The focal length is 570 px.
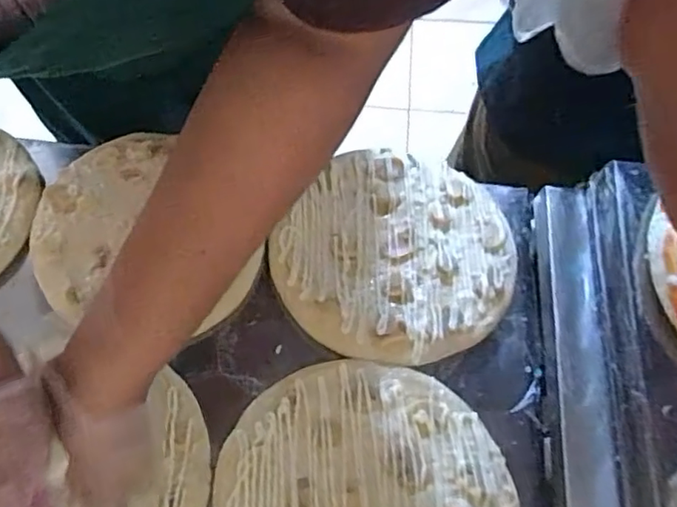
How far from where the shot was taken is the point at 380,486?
1.338 feet

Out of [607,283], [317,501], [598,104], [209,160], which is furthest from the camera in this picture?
[598,104]

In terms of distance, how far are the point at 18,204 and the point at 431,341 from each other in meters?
0.372

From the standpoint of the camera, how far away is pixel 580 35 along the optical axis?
58.2 centimetres

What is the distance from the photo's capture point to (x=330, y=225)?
497mm

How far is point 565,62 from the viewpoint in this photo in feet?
1.995

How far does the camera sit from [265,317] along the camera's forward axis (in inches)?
18.54

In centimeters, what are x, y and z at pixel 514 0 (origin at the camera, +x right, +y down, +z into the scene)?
(18.2, -27.1, 66.5)

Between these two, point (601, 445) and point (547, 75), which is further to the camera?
point (547, 75)

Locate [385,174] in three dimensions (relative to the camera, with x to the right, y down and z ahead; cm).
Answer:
(3.8, -6.9, 52.2)

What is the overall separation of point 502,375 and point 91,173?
387mm

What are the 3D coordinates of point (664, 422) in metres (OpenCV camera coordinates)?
(0.202, 0.108, 0.399)

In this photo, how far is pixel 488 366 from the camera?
0.473 meters

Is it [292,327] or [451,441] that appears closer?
[451,441]

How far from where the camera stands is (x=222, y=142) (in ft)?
0.915

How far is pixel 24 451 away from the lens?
0.235m

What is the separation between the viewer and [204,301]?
28.5cm

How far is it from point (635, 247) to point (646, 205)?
0.033 m

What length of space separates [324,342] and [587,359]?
0.628 ft

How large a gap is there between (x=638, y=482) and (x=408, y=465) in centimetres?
14.1

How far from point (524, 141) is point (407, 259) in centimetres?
29.2

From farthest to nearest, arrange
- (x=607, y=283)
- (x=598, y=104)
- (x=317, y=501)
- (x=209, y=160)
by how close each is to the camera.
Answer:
1. (x=598, y=104)
2. (x=607, y=283)
3. (x=317, y=501)
4. (x=209, y=160)

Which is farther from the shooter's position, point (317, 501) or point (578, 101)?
point (578, 101)
